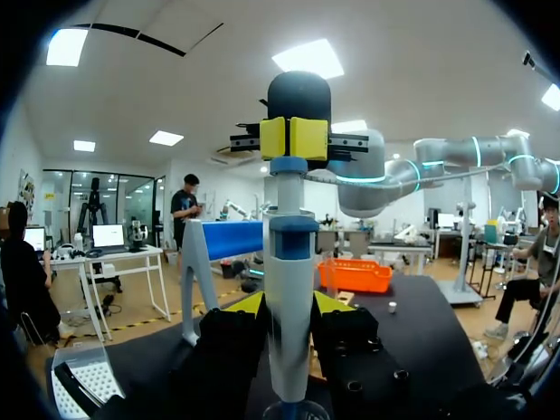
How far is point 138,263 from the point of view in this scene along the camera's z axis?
3.157 m

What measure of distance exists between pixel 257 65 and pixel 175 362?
7.665 ft

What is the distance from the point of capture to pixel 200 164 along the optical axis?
497.7 centimetres

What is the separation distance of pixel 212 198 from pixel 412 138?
5.234 m

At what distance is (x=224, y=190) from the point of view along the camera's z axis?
18.603ft

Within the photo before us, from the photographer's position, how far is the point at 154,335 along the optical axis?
309mm

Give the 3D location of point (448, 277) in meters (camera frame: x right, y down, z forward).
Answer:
(2.936, 1.131, 2.231)

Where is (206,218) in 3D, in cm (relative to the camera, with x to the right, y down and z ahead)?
(-202.9, 22.1, 505.7)

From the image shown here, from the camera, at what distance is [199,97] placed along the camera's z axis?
2.122 metres

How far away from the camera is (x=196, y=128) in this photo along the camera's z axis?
303.8 centimetres

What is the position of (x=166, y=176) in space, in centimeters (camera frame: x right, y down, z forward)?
(-304.0, -94.8, 448.2)

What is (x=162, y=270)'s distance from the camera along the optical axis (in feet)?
10.432

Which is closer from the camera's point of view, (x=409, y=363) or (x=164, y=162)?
(x=409, y=363)

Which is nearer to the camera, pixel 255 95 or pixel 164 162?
pixel 255 95

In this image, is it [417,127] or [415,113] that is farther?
[417,127]

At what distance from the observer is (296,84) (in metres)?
0.168

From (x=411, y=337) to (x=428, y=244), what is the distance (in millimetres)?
1749

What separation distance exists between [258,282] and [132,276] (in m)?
2.530

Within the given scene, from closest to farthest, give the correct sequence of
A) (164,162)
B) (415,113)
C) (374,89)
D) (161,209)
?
(374,89)
(415,113)
(164,162)
(161,209)

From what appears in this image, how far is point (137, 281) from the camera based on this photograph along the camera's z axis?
2386 mm

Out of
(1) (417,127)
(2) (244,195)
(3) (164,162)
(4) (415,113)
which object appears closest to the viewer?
(4) (415,113)

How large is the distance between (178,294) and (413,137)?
4.900 meters

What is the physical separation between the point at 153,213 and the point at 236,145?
20.128 ft
